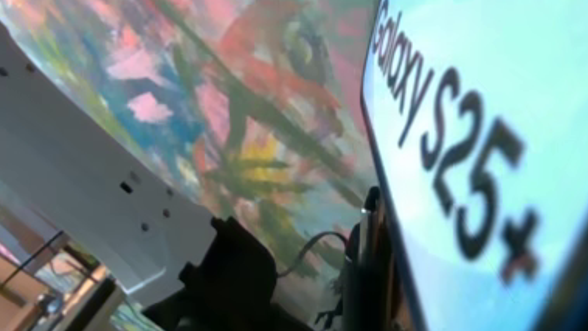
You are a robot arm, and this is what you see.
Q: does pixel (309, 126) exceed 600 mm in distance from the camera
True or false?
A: true
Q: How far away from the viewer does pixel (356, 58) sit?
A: 915 mm
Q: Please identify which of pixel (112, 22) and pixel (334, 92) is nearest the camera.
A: pixel (334, 92)
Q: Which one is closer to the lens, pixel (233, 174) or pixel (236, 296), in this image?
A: pixel (236, 296)
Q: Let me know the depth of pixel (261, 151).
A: 1261 mm
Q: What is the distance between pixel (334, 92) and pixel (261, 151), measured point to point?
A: 323 mm
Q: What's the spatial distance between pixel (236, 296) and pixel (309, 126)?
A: 774 mm
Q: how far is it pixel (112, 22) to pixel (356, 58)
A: 584 mm
